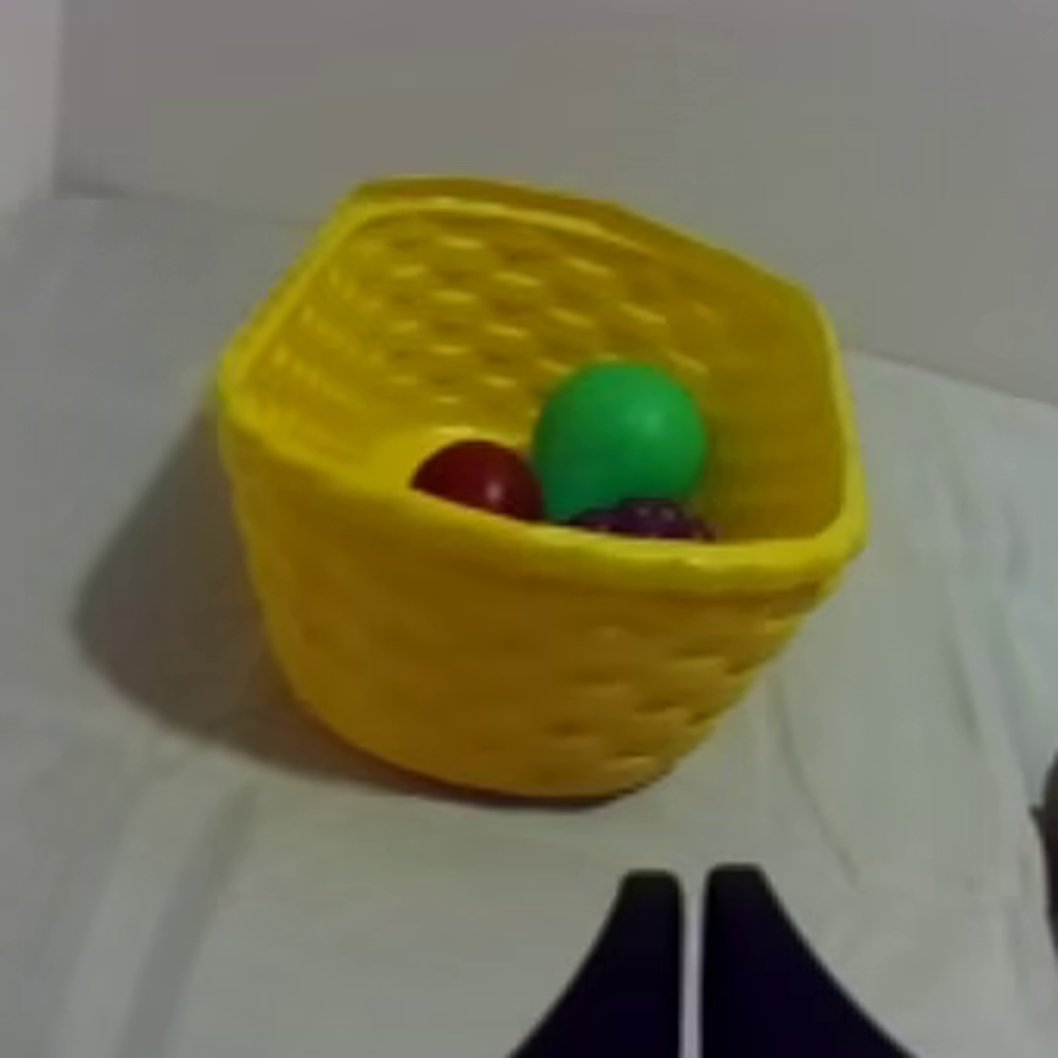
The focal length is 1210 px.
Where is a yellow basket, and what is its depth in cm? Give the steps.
Position in the image: (521, 655)
Opposite edges: (218, 366), (810, 611)
Apparent size = sqrt((810 - 218)^2 + (611 - 366)^2) = 641 px
Physical size ≈ 17.6 cm
Depth = focal length * physical size / apparent size = 1210 * 17.6 / 641 = 33.2 cm
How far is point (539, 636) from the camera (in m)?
0.30
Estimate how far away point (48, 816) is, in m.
0.31
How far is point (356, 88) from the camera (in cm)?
61.3
